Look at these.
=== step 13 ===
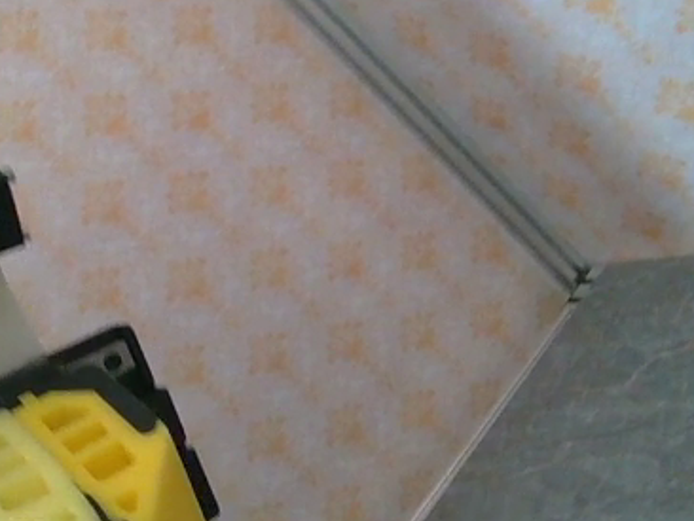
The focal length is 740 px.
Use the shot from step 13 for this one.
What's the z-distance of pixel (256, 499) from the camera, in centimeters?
81.6 cm
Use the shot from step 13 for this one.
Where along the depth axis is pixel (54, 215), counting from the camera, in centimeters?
75.2 cm
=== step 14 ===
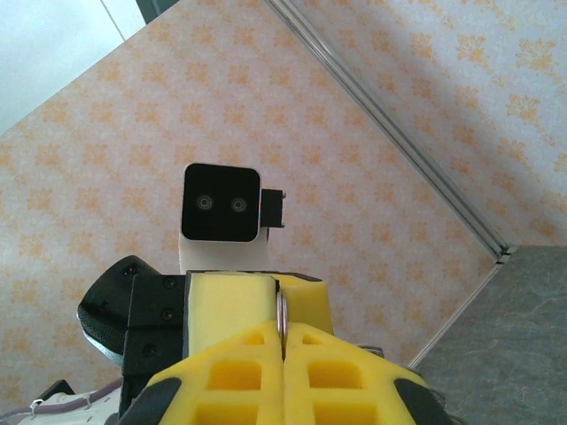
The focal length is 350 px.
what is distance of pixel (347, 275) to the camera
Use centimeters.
79.7 cm
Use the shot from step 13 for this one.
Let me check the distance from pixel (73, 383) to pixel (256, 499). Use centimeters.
67.0 cm
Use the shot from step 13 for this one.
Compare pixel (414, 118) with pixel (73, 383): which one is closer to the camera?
pixel (73, 383)
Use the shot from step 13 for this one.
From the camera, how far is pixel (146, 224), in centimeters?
79.0 cm
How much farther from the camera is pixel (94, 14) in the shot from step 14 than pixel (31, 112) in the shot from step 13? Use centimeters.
137.9 cm
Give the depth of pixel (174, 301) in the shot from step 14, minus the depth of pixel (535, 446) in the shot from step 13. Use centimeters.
-57.5 cm
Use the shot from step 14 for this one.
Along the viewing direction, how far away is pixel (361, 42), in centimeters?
72.3 cm
